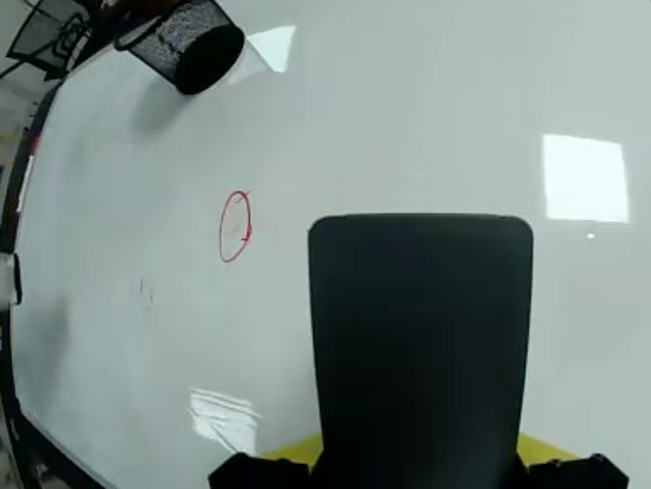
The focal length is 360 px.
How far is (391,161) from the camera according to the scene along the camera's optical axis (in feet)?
0.738

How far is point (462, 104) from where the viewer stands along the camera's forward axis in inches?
8.46

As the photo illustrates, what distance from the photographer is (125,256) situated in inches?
12.03

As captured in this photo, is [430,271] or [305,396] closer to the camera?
[430,271]

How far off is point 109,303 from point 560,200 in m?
0.391

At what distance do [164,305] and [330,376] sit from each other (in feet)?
0.795

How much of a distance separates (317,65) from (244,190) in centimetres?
11.4

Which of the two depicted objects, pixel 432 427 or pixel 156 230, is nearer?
pixel 432 427

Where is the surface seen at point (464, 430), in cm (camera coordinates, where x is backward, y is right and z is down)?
(-7.0, 3.1, 4.3)

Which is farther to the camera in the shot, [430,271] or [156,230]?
[156,230]

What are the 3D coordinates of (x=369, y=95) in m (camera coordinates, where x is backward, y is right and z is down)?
(-0.240, 0.026, -0.108)

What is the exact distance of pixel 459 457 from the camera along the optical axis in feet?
0.229

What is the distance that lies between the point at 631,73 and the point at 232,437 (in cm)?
41.5

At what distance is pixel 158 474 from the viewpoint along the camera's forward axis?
0.866ft

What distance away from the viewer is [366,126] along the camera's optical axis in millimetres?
236

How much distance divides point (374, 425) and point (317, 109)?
0.229 metres

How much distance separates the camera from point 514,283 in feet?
0.223

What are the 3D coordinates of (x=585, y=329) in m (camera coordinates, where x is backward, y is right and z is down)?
(-0.163, 0.151, 0.046)

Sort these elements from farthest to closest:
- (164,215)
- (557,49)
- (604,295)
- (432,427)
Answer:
(164,215)
(557,49)
(604,295)
(432,427)

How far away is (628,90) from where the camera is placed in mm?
173

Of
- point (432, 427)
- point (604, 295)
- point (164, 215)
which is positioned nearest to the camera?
point (432, 427)

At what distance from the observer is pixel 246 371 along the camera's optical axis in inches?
9.42

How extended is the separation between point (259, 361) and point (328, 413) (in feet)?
0.555
